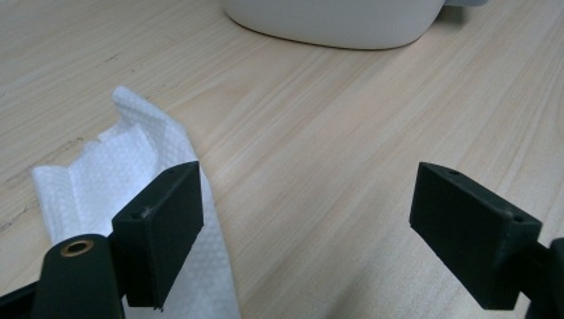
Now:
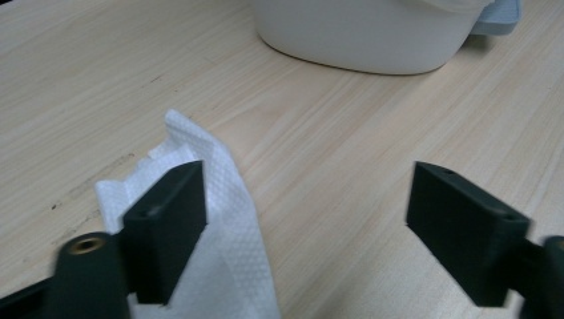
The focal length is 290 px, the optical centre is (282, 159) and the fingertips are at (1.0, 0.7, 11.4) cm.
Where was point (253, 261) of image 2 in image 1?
[208, 248]
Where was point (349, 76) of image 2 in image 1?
[319, 52]
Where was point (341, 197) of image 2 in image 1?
[309, 176]
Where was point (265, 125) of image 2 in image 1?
[228, 104]
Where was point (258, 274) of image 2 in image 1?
[214, 262]
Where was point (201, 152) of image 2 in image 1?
[154, 132]
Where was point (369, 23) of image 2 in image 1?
out of view
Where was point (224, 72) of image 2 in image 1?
[186, 50]
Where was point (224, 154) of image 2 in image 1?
[177, 133]
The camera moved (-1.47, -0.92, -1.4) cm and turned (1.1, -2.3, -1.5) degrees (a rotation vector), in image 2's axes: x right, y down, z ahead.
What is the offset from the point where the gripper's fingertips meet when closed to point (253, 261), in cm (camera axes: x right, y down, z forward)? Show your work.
In image 1: (208, 248)
Lens distortion: small
Corrected for the turn = (208, 248) rotated by (-1.1, 2.3, 1.5) degrees = (218, 251)
Parallax in x = 218 - 253 = -35 px
Pixels from centre = 218 - 282 = -64 px
Depth = (focal length · move right - pixels from centre · move ahead) / parallax = (290 · (-1.47) - (-64) · (-1.4)) / (-35) = (-426.3 - 89.6) / (-35) = -515.9 / (-35) = 14.7 cm
Right of the camera = (x - centre x) · depth / focal length = (253 - 282) · 14.7 / 290 = -1.5 cm
Down from the camera = (y - centre y) · depth / focal length = (261 - 159) · 14.7 / 290 = 5.2 cm
From the fingertips = (right, down, depth) - fingertips = (-1.5, 5.2, 14.7) - (1.0, 0.7, 11.4) = (-2.5, 4.5, 3.3) cm
Would the fingertips close on that exact spot? no
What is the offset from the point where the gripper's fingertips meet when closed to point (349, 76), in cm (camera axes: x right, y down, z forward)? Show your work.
In image 1: (319, 52)
Lens distortion: small
Corrected for the turn = (319, 52) rotated by (-1.1, 2.3, 1.5) degrees = (333, 59)
Parallax in y = 59 - 76 = -17 px
Pixels from centre = 59 - 159 = -100 px
Depth = (focal length · move down - pixels from centre · move ahead) / parallax = (290 · (-0.92) - (-100) · (-1.4)) / (-17) = (-266.8 - 140) / (-17) = -406.8 / (-17) = 23.9 cm
Right of the camera = (x - centre x) · depth / focal length = (349 - 282) · 23.9 / 290 = 5.5 cm
Down from the camera = (y - centre y) · depth / focal length = (76 - 159) · 23.9 / 290 = -6.8 cm
From the fingertips = (right, down, depth) - fingertips = (5.5, -6.8, 23.9) - (1.0, 0.7, 11.4) = (4.5, -7.5, 12.5) cm
Would the fingertips close on that exact spot? no
